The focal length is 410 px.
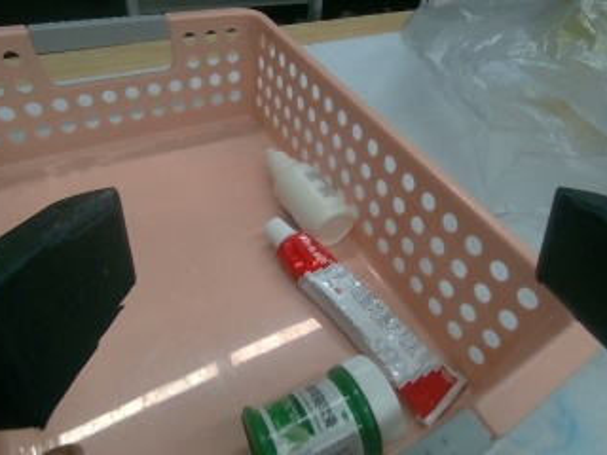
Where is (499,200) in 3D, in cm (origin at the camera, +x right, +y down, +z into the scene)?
(14.7, -2.1, 30.4)

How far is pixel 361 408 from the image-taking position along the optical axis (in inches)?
6.07

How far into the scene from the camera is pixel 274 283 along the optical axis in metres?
0.23

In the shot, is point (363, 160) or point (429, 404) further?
point (363, 160)

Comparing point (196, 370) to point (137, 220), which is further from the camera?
point (137, 220)

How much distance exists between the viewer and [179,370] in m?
0.20

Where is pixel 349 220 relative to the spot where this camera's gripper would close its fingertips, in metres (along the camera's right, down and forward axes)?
(0.020, 0.001, 0.138)

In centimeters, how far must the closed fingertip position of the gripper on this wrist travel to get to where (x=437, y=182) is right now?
9.4

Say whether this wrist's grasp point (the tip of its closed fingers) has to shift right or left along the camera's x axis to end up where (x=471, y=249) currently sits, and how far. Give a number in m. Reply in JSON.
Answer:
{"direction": "right", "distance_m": 0.065}

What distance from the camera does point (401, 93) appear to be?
0.40 meters

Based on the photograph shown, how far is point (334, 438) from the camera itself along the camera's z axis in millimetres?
148

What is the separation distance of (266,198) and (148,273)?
0.09 m

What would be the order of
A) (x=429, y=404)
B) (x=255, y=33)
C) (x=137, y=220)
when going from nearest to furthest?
(x=429, y=404)
(x=137, y=220)
(x=255, y=33)

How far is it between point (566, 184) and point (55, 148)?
0.38 meters

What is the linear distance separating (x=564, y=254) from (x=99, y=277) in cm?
8.6

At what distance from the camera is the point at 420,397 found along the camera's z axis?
18.7 cm

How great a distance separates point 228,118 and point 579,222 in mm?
294

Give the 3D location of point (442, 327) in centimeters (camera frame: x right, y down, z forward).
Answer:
(7.1, 5.0, 20.6)

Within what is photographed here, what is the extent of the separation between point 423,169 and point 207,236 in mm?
135

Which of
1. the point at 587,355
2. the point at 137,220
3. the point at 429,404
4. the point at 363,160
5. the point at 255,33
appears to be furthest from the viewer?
the point at 255,33

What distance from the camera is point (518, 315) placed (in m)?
0.16

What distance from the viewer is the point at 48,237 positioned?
6.4 centimetres

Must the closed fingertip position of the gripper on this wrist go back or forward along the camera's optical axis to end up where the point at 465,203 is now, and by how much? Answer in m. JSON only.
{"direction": "forward", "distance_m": 0.066}

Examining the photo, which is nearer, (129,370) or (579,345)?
(579,345)

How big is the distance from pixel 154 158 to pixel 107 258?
0.786 ft

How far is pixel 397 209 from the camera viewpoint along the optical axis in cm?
21.3

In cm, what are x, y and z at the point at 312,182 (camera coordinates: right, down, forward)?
(0.5, -2.7, 24.9)
